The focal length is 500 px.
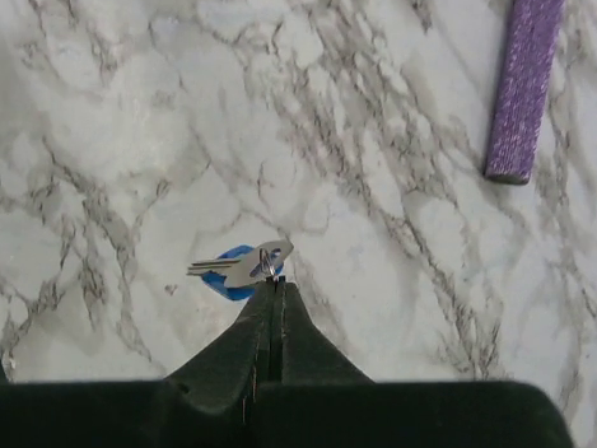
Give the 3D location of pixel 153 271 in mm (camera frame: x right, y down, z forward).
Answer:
(-97, 32, 334)

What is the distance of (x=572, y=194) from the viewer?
1.562 ft

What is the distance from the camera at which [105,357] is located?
0.319 m

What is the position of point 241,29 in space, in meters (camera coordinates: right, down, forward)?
(-0.043, -0.144, 0.371)

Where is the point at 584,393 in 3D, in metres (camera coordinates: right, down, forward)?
(0.267, 0.158, 0.460)

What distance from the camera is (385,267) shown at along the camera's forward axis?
39.7 cm

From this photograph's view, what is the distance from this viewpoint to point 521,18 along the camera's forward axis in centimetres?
43.8

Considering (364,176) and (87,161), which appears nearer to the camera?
(87,161)

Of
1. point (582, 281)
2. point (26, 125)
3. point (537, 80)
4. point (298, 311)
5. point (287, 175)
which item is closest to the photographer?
point (298, 311)

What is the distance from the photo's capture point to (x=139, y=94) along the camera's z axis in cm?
34.1

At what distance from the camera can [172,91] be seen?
34.8 centimetres

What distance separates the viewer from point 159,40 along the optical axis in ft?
1.142

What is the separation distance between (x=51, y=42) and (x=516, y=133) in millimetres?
359

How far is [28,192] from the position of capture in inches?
12.27

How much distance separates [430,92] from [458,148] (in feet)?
0.177

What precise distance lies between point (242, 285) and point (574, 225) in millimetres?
426

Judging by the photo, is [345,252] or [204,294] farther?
[345,252]

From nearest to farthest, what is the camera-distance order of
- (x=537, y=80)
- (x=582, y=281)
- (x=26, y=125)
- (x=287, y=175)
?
(x=26, y=125), (x=287, y=175), (x=537, y=80), (x=582, y=281)

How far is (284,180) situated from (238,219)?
0.152 ft

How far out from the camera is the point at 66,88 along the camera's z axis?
0.325m

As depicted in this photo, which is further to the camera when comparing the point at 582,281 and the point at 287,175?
the point at 582,281

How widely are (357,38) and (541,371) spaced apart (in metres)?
0.332

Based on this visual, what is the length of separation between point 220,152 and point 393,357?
8.13 inches
